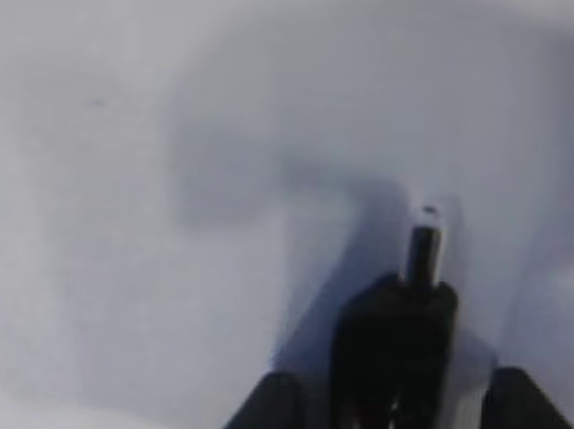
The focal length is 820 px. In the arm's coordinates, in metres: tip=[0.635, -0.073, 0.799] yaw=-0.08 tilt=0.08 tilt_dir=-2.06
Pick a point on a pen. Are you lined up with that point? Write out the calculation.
Pen: at (391, 339)
Going straight down, the gripper lands at: (386, 395)
Gap right in the picture ≈ 0.001 m
Gap up in the picture ≈ 0.015 m
Picture right, in the arm's axes = (cos(yaw), sin(yaw)) = (cos(-0.08), sin(-0.08)) = (0.997, -0.080)
Picture up, in the arm's axes = (-sin(yaw), cos(yaw)) = (0.080, 0.997)
Move = gap right × picture right + gap up × picture up = 0.001 × (0.997, -0.080) + 0.015 × (0.080, 0.997) = (0.002, 0.015) m
Goal = tip + move = (0.635, -0.073) + (0.002, 0.015) = (0.637, -0.058) m
Distance to move = √(0.002² + 0.015²) = 0.015 m
Lined up (within 0.02 m)? 0.015 < 0.02, so yes
